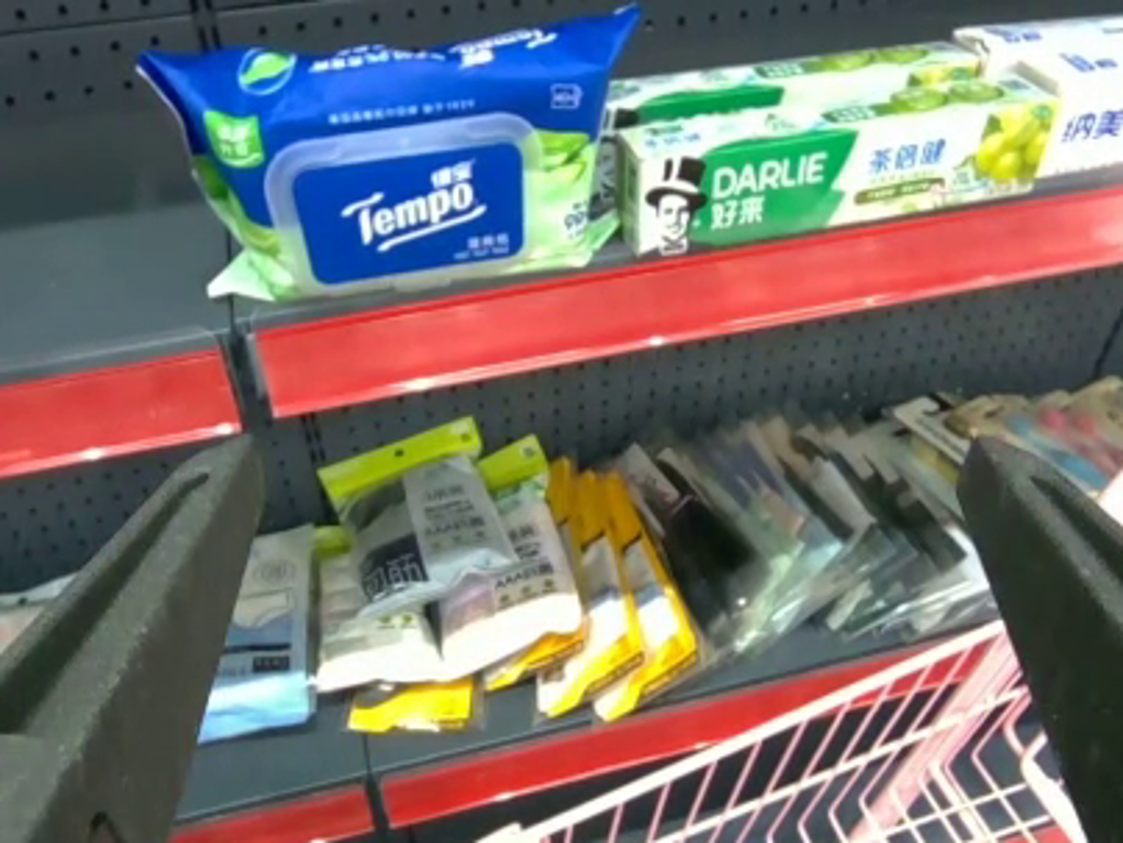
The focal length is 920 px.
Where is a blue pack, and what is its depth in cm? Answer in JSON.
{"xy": [393, 165], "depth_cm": 37.1}
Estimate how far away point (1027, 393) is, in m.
1.052
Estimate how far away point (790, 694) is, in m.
0.747
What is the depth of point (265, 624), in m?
0.744
